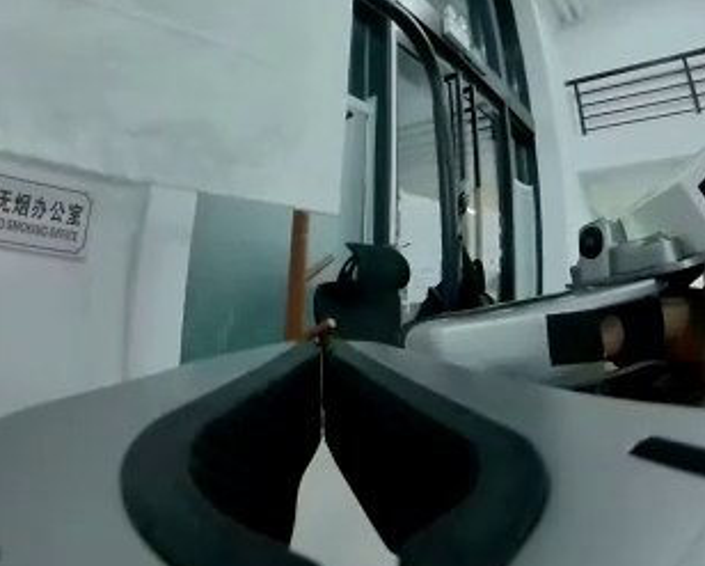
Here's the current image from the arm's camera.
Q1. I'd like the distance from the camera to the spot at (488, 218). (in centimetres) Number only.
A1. 243.3

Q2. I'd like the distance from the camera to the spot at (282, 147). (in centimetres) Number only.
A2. 29.2

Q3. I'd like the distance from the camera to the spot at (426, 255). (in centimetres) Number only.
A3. 187.5

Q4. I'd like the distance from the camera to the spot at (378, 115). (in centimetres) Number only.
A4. 153.7

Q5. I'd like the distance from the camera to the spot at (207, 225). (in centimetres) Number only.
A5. 100.4

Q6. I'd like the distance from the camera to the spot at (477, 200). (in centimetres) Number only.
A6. 225.5

